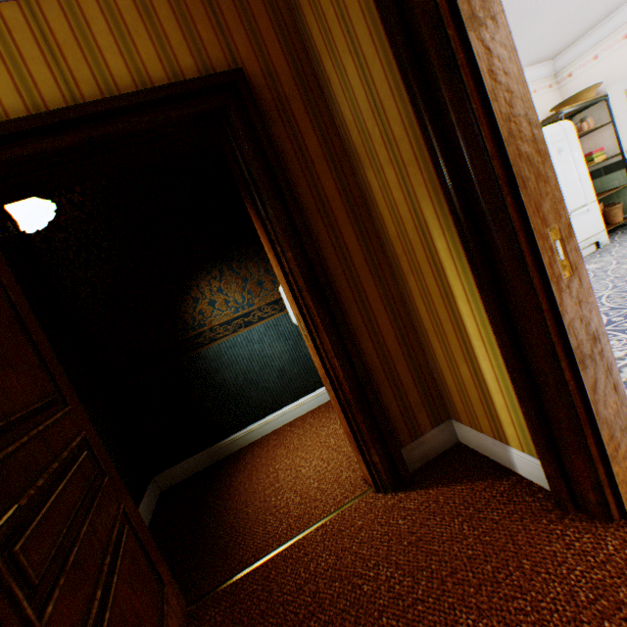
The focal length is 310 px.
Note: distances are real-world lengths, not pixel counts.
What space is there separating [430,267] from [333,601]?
1592 millimetres

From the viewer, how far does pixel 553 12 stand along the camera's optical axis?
394 cm

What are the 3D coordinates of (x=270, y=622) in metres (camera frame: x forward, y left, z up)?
(1.40, 0.19, -1.38)

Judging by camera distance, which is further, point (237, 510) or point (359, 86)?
point (237, 510)

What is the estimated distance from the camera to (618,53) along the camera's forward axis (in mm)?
4914

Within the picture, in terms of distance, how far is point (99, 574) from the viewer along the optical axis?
3.34 ft

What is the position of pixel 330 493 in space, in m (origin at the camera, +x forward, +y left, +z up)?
(2.05, -0.11, -1.18)

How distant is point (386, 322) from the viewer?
1903 mm

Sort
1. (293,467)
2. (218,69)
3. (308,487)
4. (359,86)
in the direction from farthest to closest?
(293,467) > (308,487) > (218,69) > (359,86)

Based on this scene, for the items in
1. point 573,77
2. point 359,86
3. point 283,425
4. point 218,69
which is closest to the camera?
point 359,86

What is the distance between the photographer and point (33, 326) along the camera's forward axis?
4.75 ft

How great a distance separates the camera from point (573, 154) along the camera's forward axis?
4.73 metres

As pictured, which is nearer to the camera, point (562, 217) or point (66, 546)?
point (66, 546)

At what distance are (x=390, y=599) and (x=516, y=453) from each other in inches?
35.1

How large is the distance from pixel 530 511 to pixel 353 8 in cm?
233

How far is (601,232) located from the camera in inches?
192

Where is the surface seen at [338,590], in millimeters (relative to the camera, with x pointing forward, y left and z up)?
(1417, -113, -1251)

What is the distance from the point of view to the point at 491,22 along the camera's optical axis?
3.40 feet

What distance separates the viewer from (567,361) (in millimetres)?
1158

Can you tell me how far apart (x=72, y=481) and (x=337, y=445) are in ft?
6.11

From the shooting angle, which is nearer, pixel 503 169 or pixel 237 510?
pixel 503 169

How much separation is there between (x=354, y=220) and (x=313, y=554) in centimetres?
184

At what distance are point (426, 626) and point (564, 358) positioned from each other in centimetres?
111
